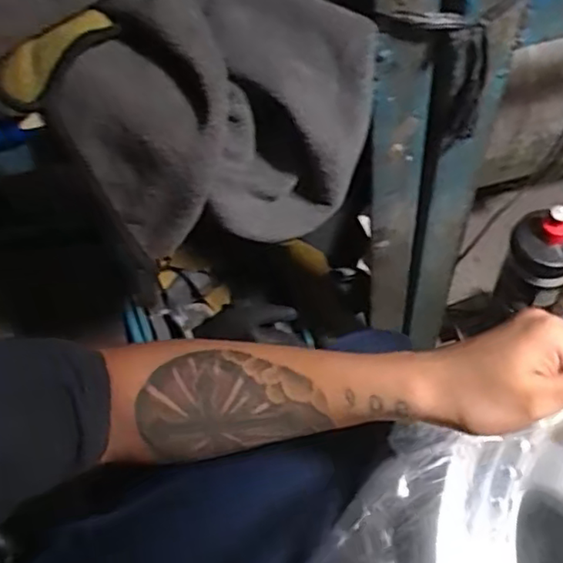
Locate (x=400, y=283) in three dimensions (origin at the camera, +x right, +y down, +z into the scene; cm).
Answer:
(13.5, 0.3, 68.1)

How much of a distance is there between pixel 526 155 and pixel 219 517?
24.95 inches

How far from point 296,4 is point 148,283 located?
577mm

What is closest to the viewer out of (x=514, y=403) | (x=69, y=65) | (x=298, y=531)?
(x=514, y=403)

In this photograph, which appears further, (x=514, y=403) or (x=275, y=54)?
(x=275, y=54)

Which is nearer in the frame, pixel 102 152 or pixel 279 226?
pixel 102 152

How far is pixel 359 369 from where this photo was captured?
1.286 feet

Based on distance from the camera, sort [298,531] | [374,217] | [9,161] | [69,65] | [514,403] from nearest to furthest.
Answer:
[514,403], [69,65], [9,161], [298,531], [374,217]

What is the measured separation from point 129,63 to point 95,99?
29mm

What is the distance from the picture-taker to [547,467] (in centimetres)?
52.3

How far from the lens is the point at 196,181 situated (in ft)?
1.259

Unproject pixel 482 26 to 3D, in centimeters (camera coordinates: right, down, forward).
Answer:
(13.2, -16.6, 40.3)

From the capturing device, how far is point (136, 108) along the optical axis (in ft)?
1.230

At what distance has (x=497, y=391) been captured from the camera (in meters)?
0.339

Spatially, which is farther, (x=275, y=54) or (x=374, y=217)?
(x=374, y=217)

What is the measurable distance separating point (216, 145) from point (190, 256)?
526mm

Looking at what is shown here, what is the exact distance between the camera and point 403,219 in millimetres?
580

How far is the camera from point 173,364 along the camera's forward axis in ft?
1.357

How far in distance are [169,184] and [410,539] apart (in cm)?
32.4

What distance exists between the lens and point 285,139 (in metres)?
0.407

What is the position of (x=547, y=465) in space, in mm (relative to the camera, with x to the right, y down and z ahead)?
(241, 168, 525)

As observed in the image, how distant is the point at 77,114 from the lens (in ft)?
1.248

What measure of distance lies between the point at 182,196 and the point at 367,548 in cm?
30.4
